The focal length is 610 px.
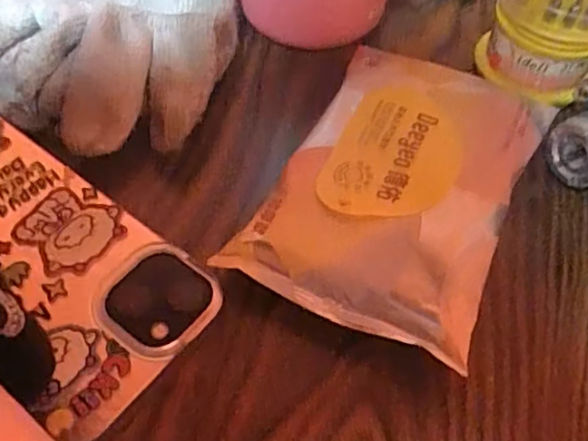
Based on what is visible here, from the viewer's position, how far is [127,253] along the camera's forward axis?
210 mm

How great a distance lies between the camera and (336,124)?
0.779ft

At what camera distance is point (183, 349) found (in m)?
0.194

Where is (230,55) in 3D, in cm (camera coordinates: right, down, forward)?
(-2.7, -7.1, 26.3)

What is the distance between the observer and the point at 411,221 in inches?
8.25

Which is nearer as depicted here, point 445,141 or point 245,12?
point 445,141

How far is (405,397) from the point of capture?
20.0 centimetres

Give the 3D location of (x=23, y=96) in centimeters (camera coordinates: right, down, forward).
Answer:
(-10.8, -4.9, 24.3)

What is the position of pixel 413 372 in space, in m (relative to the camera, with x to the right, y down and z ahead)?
(0.040, 0.051, 0.206)

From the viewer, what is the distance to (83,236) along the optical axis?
21.3cm

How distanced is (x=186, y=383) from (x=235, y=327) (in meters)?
0.025

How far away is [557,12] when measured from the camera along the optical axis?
0.760 ft

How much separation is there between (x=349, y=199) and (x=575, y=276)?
3.64 inches

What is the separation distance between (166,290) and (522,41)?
170mm

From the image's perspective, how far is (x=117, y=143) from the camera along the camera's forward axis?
0.234 meters

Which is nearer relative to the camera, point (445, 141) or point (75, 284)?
point (75, 284)

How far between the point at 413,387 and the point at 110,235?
0.116m

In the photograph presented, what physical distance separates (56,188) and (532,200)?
0.604ft

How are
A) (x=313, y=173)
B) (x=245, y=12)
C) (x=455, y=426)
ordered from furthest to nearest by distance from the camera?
(x=245, y=12) → (x=313, y=173) → (x=455, y=426)

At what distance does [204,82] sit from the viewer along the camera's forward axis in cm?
24.4

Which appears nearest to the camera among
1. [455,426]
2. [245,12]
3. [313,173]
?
[455,426]

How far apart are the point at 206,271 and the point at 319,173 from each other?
2.14 inches

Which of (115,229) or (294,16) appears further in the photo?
(294,16)
